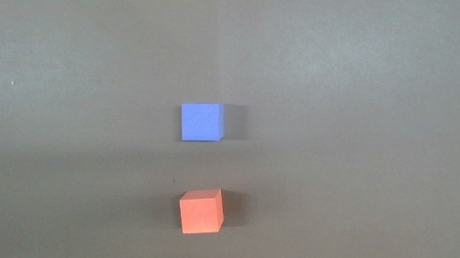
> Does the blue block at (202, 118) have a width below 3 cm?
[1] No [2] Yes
[1]
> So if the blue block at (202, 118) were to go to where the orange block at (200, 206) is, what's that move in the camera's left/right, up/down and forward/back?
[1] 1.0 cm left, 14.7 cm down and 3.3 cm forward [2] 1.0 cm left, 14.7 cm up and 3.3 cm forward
[1]
